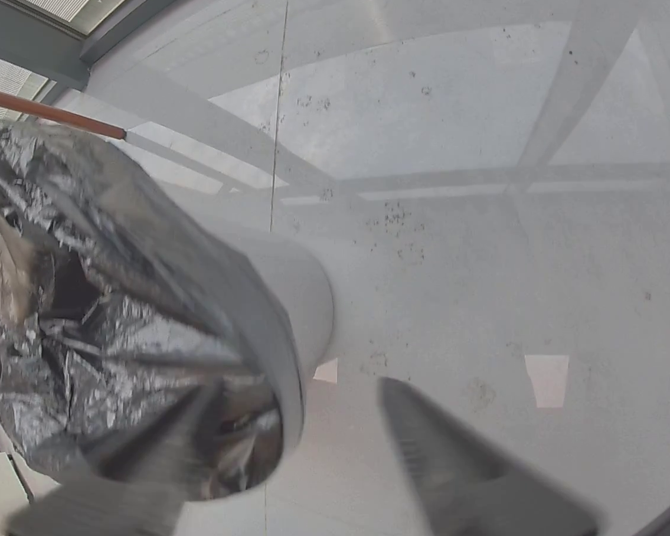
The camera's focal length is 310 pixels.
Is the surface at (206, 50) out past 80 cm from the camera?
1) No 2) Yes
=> 1)
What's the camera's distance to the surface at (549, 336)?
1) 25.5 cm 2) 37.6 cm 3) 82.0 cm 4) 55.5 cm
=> 1)
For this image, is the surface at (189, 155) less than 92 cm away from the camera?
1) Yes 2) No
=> 1)
